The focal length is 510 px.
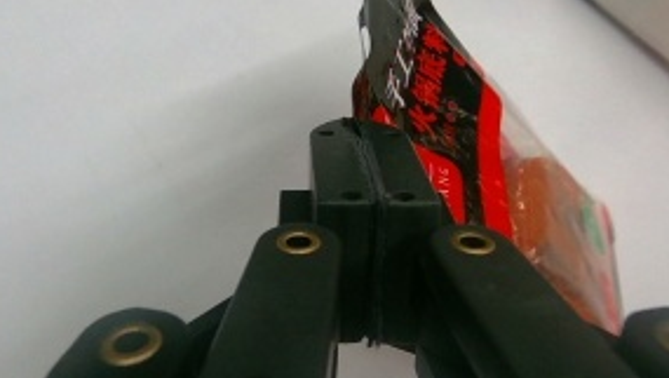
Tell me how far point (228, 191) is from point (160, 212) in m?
0.024

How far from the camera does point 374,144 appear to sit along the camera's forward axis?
0.115 meters

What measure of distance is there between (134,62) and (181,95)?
0.95 inches

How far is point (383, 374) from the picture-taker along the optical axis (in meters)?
0.154

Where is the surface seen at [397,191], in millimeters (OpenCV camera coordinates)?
(11, 0, 92)

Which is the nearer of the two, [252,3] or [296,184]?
[296,184]

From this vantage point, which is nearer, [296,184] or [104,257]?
[104,257]

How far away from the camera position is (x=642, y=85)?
0.278 m

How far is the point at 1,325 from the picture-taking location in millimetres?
135

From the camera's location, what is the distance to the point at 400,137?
12.1cm

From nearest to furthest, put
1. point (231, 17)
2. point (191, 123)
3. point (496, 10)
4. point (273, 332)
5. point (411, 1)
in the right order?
point (273, 332) → point (411, 1) → point (191, 123) → point (231, 17) → point (496, 10)

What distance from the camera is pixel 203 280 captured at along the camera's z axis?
15.6 centimetres

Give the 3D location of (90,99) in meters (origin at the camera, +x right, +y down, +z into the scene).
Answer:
(-0.089, -0.032, 0.182)

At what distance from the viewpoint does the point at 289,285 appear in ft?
0.231

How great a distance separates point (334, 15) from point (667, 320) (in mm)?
210

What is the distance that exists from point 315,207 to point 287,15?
16.9cm

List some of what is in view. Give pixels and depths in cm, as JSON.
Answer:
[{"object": "packet", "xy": [498, 158], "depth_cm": 13.9}]

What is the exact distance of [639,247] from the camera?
0.213 m
